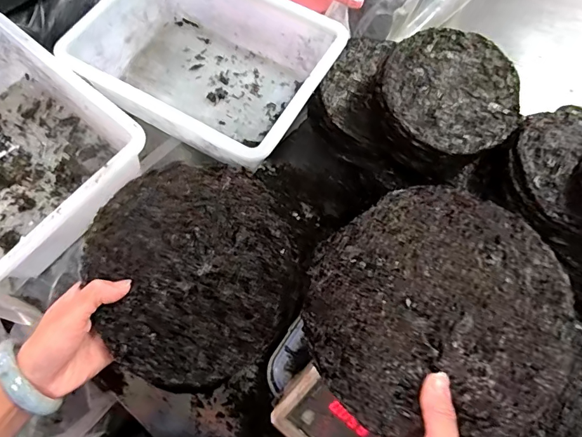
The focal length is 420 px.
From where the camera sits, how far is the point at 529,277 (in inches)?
12.84

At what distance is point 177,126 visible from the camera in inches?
25.17

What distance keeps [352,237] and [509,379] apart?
163 mm

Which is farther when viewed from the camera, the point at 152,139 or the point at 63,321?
the point at 152,139

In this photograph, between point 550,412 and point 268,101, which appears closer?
point 550,412

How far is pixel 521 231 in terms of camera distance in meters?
0.340

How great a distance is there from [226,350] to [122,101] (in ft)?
1.428

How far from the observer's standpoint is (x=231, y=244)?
41.2cm

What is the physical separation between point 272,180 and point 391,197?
0.484 m

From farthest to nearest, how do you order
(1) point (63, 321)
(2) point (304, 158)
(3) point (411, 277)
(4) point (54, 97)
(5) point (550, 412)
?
(2) point (304, 158), (4) point (54, 97), (5) point (550, 412), (3) point (411, 277), (1) point (63, 321)

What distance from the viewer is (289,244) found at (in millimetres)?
446

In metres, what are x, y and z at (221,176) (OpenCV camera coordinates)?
(-0.070, -0.042, 0.415)

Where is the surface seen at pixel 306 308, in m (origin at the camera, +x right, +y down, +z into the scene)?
(0.013, 0.084, 0.392)

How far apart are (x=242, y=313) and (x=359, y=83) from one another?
48.8cm

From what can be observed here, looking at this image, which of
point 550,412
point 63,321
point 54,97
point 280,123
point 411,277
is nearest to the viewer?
point 63,321

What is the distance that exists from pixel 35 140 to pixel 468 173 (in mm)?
711

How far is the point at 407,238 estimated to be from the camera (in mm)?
376

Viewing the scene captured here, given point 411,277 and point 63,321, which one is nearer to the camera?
point 63,321

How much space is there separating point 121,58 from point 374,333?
631mm

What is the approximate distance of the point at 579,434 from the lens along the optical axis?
1.497 feet

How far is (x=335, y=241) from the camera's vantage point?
405 mm

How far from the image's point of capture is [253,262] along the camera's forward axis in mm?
419

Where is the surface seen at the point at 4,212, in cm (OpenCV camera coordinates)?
(-43.8, -0.9, 60.5)
